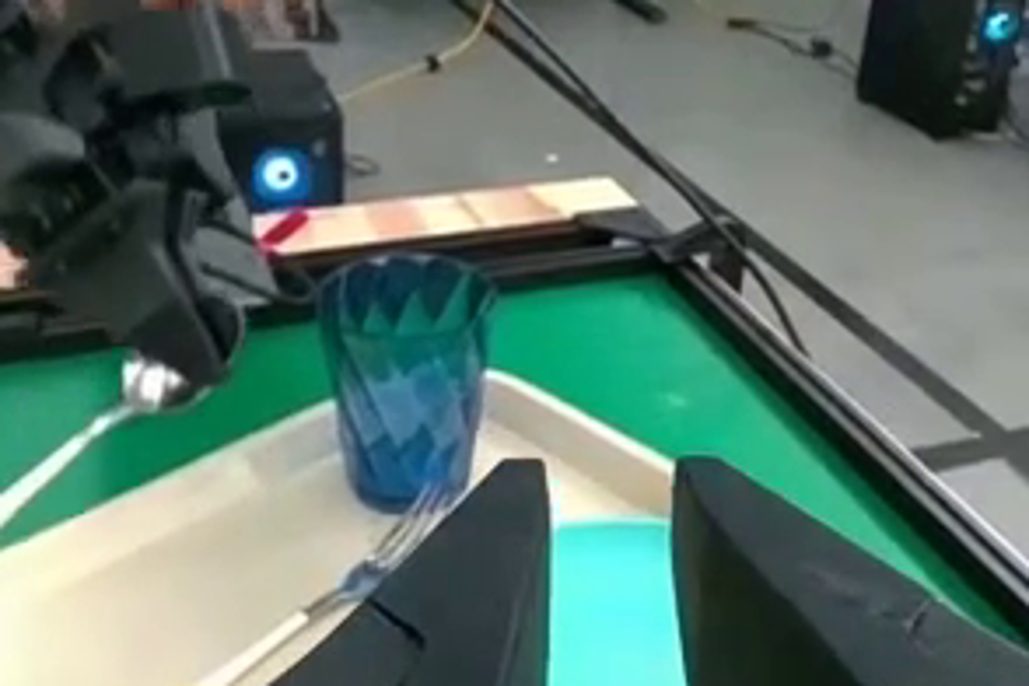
Camera-frame coordinates of the cup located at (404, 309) (x right, y up, z forward), in millimeters? (-62, 10, 596)
